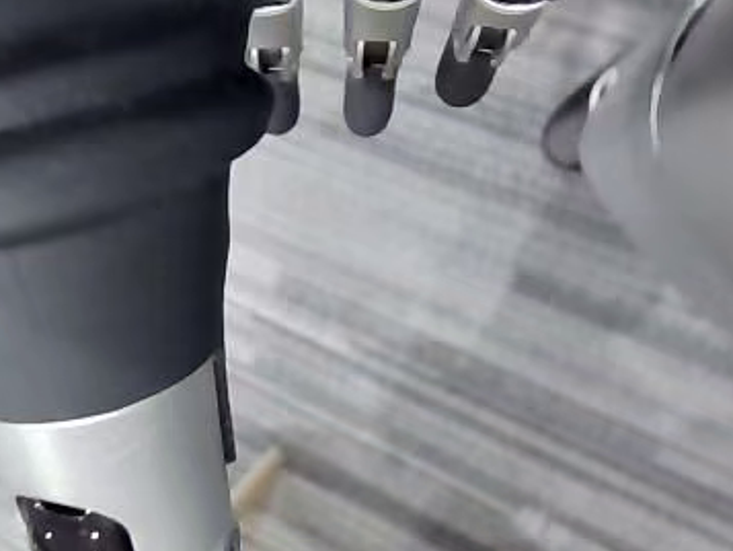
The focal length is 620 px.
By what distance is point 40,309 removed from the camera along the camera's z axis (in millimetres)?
57

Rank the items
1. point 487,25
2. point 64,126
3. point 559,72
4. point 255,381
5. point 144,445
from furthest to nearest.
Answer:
point 255,381 > point 559,72 > point 487,25 > point 144,445 > point 64,126

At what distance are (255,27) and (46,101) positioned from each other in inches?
4.73

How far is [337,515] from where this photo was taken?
0.727m

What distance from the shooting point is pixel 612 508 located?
0.651 m

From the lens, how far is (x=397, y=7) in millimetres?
168

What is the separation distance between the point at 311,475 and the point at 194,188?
711 mm

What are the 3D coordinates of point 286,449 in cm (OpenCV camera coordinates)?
(-9.4, 20.4, 72.7)

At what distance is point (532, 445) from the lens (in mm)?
658

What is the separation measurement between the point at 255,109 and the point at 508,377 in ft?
2.032

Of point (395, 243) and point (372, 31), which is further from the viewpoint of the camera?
point (395, 243)

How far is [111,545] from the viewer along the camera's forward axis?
2.89 inches

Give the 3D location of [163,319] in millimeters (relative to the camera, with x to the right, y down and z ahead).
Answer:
(-22, 5, 64)

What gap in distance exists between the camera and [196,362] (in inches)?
2.82

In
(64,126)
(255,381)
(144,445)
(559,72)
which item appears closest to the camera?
(64,126)

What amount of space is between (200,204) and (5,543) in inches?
41.84

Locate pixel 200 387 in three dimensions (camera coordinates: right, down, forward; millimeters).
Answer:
(-20, 14, 74)

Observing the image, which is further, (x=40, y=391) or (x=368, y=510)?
(x=368, y=510)

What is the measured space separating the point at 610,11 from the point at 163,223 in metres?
0.598

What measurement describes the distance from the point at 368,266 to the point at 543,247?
0.555 feet

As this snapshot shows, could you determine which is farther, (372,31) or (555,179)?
(555,179)

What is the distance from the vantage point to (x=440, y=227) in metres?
0.637

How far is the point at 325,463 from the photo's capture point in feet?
2.356
